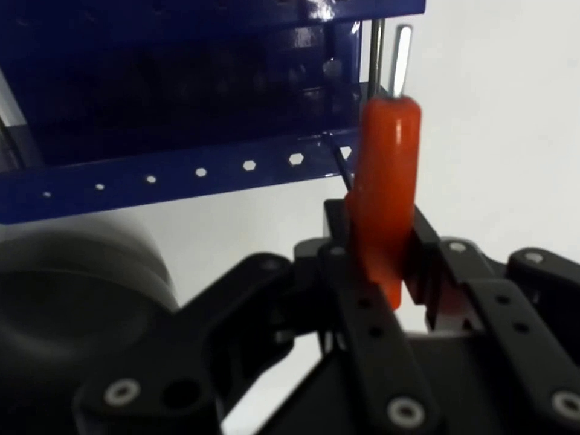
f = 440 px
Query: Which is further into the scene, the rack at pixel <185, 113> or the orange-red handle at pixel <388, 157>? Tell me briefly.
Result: The rack is deeper.
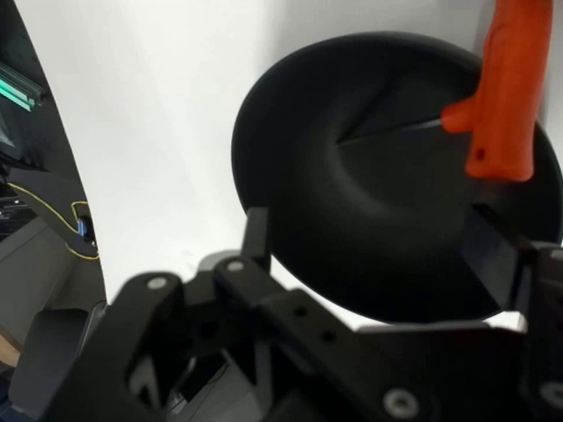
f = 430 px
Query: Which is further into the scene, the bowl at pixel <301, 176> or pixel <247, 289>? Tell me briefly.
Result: The bowl at pixel <301, 176> is deeper.
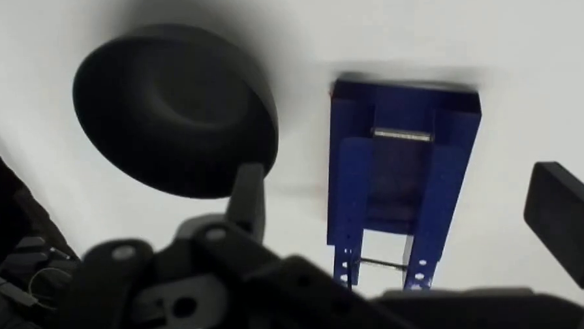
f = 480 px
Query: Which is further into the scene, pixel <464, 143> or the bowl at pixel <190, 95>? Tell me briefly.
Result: The bowl at pixel <190, 95> is deeper.
